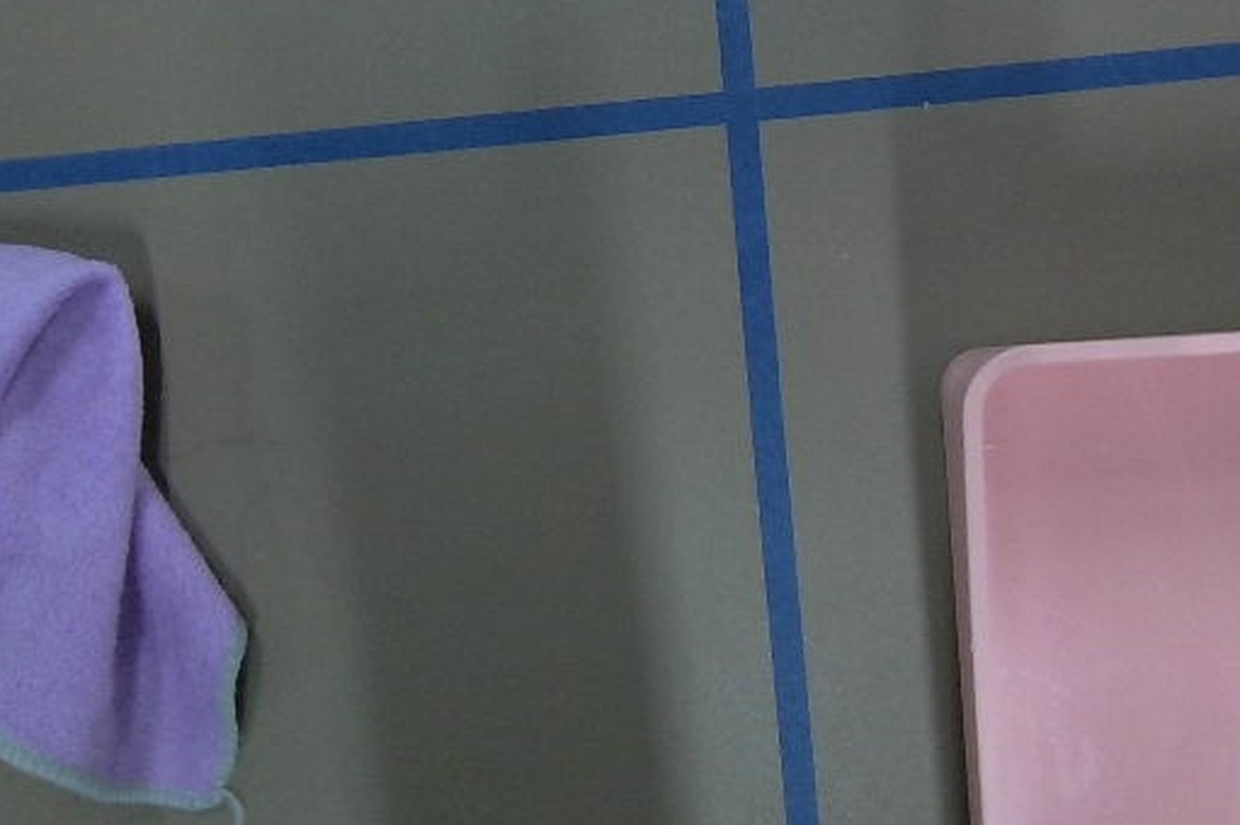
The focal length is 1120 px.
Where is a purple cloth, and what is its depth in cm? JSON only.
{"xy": [100, 636], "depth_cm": 32.7}
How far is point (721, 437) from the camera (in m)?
0.35
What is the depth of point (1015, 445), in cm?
34.3
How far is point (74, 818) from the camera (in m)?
0.36
